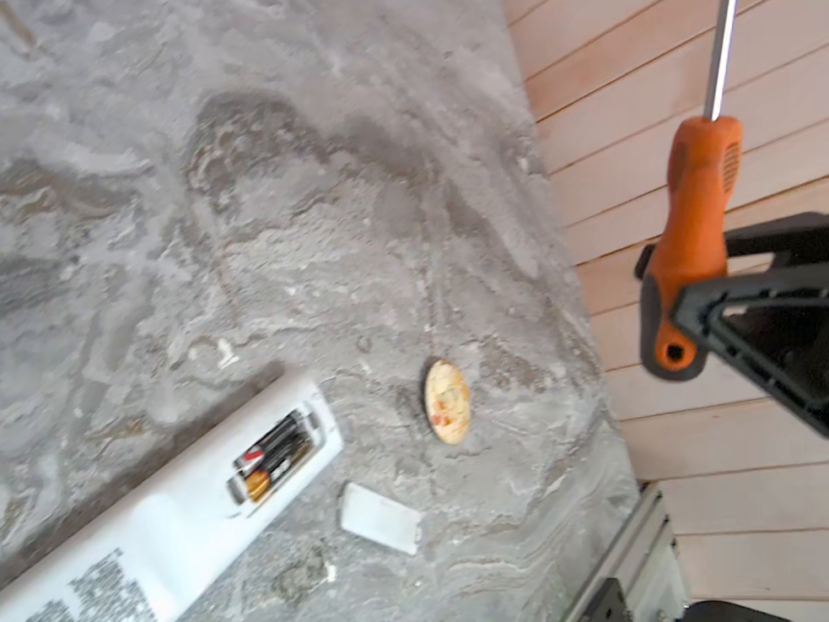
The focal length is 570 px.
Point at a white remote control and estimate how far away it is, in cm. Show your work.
Position in the image: (137, 563)
Opposite edges: (110, 507), (188, 608)
Span in pixels = sqrt((188 - 110)^2 + (608 - 507)^2) = 128 px
True span: about 4.9 cm
Distance = focal length * true span / span in pixels = 570 * 4.9 / 128 = 21.8 cm
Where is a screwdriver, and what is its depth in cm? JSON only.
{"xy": [694, 229], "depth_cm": 21.3}
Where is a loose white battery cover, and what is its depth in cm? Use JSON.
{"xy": [379, 516], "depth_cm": 33.3}
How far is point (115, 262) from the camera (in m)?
0.255
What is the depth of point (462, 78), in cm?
56.5
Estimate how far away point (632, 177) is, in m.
0.699
